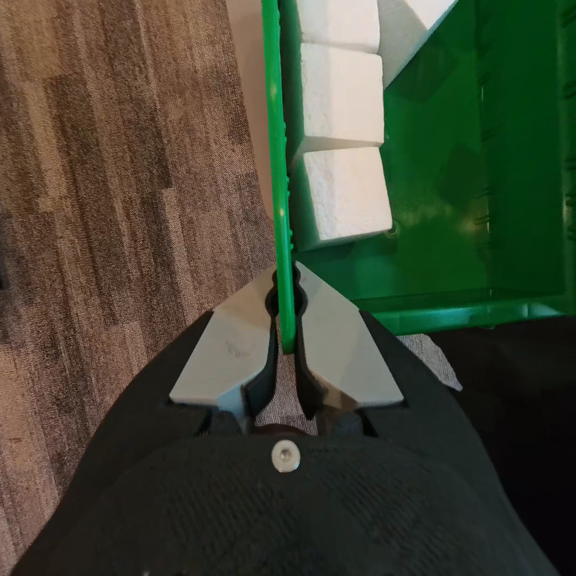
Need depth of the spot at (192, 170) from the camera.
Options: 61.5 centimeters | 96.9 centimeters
96.9 centimeters
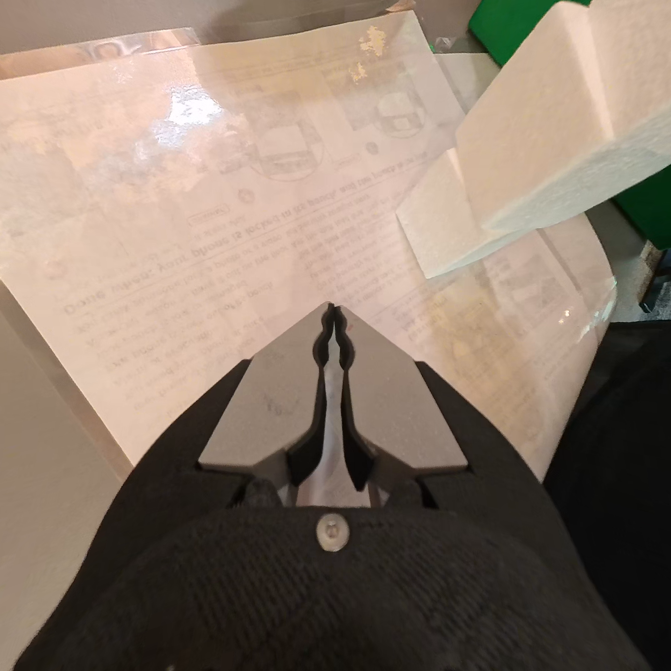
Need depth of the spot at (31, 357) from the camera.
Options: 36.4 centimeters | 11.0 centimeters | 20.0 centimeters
11.0 centimeters
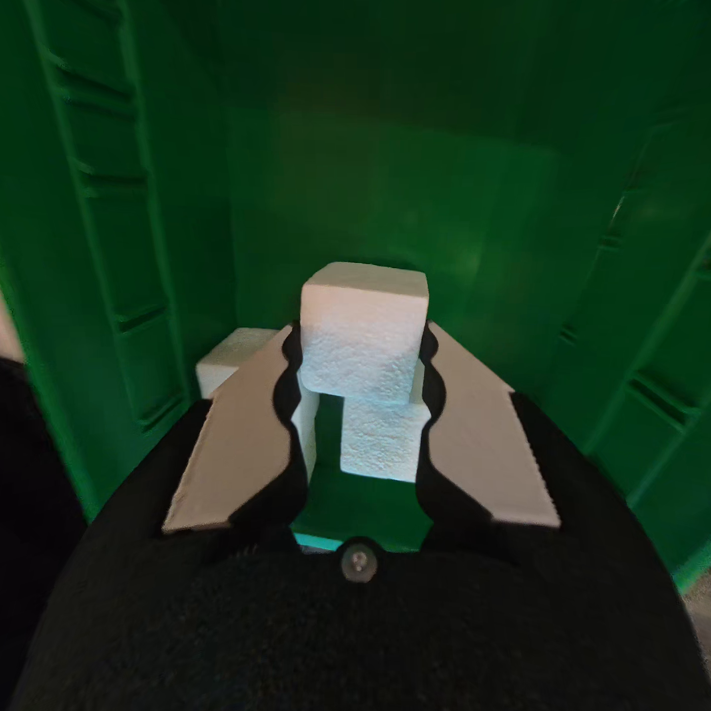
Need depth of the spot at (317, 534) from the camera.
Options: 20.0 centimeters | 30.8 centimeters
20.0 centimeters
